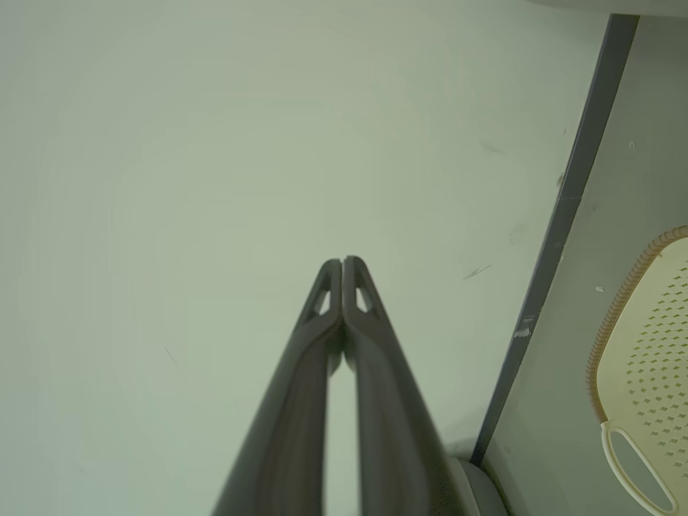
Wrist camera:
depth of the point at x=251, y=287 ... 61.9 centimetres
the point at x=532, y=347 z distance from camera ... 79.4 centimetres
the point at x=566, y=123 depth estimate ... 54.5 centimetres
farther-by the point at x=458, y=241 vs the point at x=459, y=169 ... 9.9 centimetres
